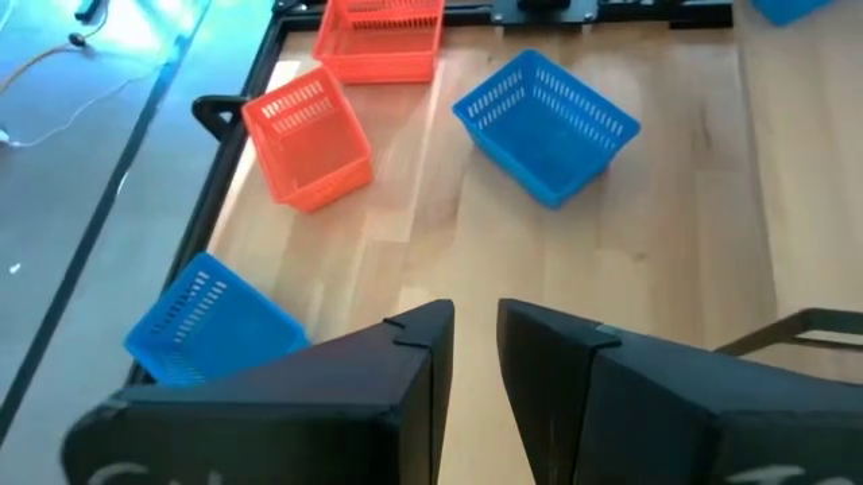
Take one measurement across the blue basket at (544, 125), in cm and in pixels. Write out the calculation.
True size ≈ 12.3 cm
Opposite edges: (501, 168), (579, 81)
Size in pixels = √((579 - 501)² + (168 - 81)²) = 117 px
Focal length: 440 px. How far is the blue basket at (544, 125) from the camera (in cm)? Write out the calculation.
Depth = focal length · true size / size in pixels = 440 · 12.3 / 117 = 46.3 cm
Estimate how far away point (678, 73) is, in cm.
51.0
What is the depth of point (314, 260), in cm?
48.3
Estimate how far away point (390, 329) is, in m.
0.077
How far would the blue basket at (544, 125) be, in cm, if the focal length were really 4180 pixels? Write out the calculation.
Depth = focal length · true size / size in pixels = 4180 · 12.3 / 117 = 439.4 cm
